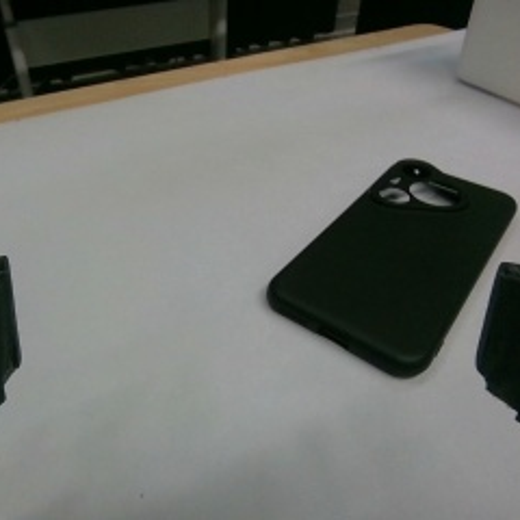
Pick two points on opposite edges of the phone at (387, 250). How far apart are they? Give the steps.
True size ≈ 7.4 cm
Edge pixels: (334, 221), (467, 295)
Size in the image = sqrt((467 - 334)^2 + (295 - 221)^2) = 152 px
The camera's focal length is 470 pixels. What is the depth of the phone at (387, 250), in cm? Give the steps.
Distance = focal length * true size / size in the image = 470 * 7.4 / 152 = 22.9 cm
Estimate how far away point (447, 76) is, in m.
0.46
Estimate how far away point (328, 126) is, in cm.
37.1
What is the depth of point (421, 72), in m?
0.46
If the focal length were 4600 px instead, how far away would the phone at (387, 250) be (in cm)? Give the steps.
Distance = focal length * true size / size in the image = 4600 * 7.4 / 152 = 223.9 cm
